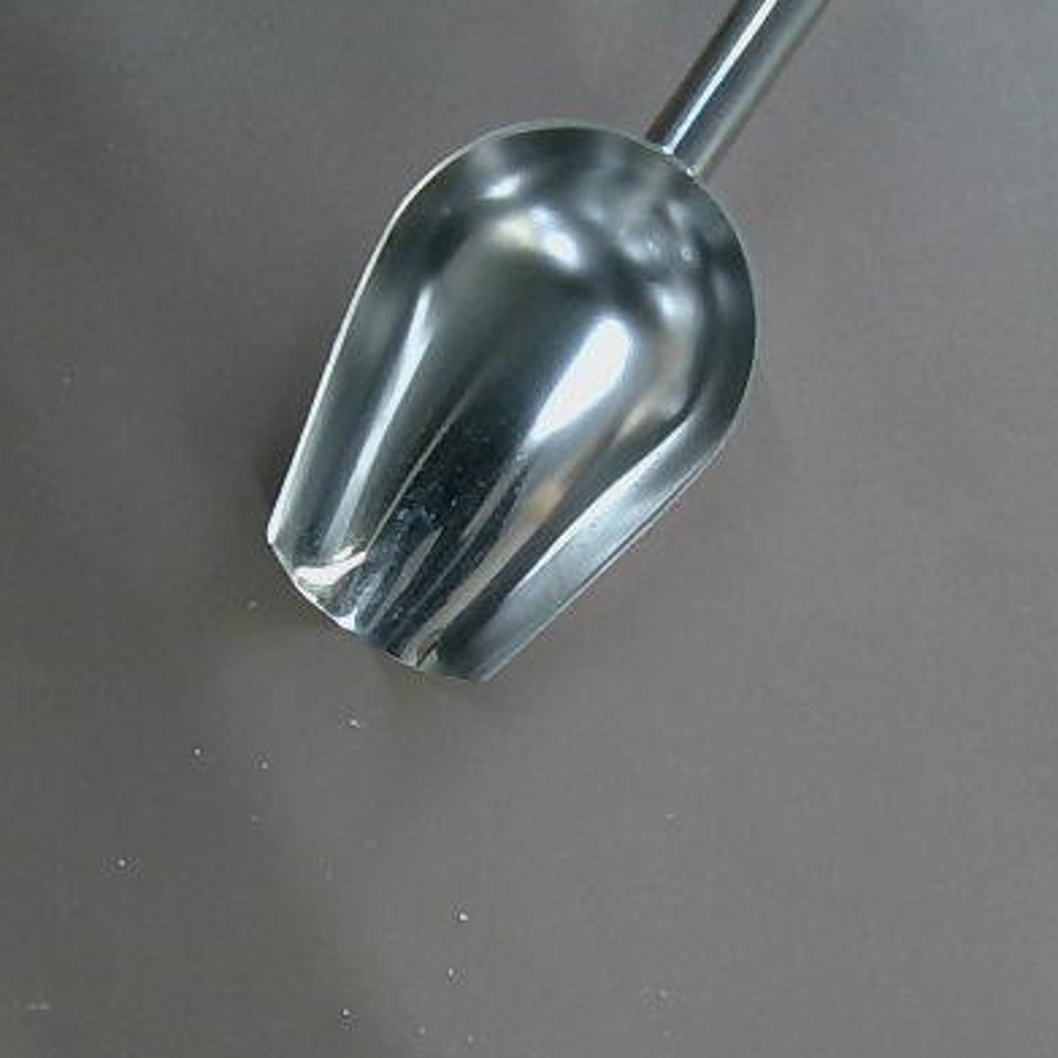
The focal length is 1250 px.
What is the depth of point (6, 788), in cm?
34.3
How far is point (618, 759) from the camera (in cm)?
35.1
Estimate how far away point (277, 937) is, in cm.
35.0
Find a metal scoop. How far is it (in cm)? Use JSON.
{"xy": [539, 366], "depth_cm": 31.6}
